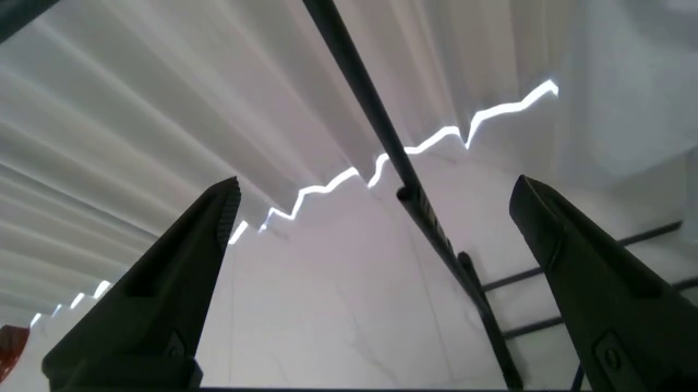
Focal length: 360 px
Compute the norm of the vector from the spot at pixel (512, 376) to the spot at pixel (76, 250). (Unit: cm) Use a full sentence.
Measured point to point, the spot at pixel (512, 376) and the spot at pixel (76, 250) are 173.5 centimeters apart.
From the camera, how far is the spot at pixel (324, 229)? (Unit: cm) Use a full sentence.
From where the picture was taken, the spot at pixel (324, 229) is about 142.4 centimeters away.
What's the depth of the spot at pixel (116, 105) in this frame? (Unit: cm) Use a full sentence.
The depth of the spot at pixel (116, 105) is 100.9 centimeters.
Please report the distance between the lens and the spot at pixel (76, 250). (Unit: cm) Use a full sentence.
From the look of it, the spot at pixel (76, 250) is 151.8 centimeters from the camera.
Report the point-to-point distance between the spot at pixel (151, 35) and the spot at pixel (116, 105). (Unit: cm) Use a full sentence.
Measured in 3D, the distance from the spot at pixel (151, 35) to the spot at pixel (116, 105) is 25.0 centimeters.
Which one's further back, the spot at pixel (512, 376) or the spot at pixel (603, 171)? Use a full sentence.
Looking at the spot at pixel (512, 376) and the spot at pixel (603, 171), the one further back is the spot at pixel (512, 376).
